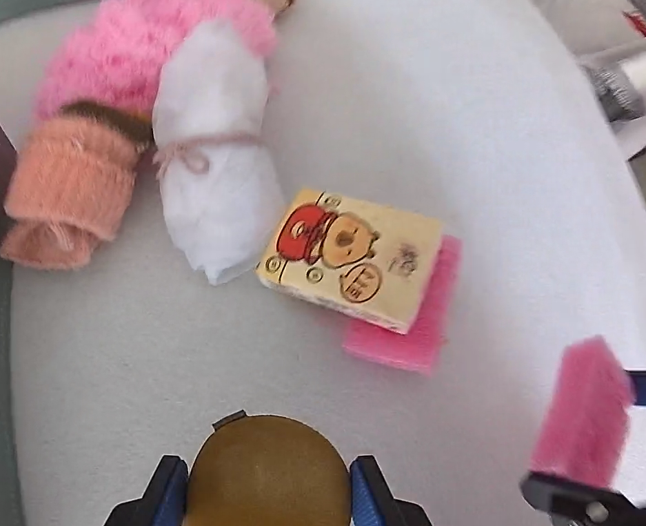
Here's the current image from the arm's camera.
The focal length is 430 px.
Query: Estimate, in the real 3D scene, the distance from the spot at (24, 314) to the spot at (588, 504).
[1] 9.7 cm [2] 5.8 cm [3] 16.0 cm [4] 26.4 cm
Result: 4
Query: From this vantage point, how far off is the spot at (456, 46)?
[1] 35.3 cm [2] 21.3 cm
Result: 1
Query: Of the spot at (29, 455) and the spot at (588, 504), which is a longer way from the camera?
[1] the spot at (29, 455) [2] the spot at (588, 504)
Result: 1
